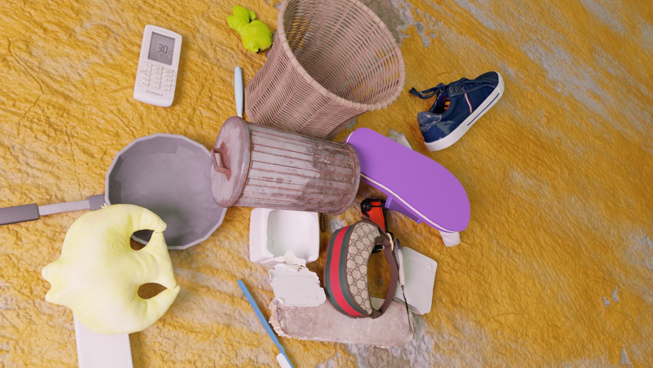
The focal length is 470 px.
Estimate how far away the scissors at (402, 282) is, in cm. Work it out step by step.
Edge pixels: (395, 238), (411, 333)
Physical size across the line of sight ≈ 16.9 cm
Size in the image = √((411 − 395)² + (333 − 238)²) = 96 px
Distance from the camera = focal length × physical size ÷ size in the image = 470 × 16.9 ÷ 96 = 82.7 cm
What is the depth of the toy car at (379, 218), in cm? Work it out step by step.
Edge pixels: (367, 198), (380, 251)
Physical size across the line of sight ≈ 10.2 cm
Size in the image = √((380 − 367)² + (251 − 198)²) = 55 px
Distance from the camera = focal length × physical size ÷ size in the image = 470 × 10.2 ÷ 55 = 87.2 cm
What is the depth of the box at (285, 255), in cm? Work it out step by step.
Edge pixels: (287, 210), (287, 305)
Physical size across the line of sight ≈ 15.3 cm
Size in the image = 305 − 210 = 95 px
Distance from the camera = focal length × physical size ÷ size in the image = 470 × 15.3 ÷ 95 = 75.7 cm
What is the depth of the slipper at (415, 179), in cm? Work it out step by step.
Edge pixels: (344, 139), (470, 208)
Physical size across the line of sight ≈ 25.7 cm
Size in the image = √((470 − 344)² + (208 − 139)²) = 144 px
Distance from the camera = focal length × physical size ÷ size in the image = 470 × 25.7 ÷ 144 = 83.9 cm
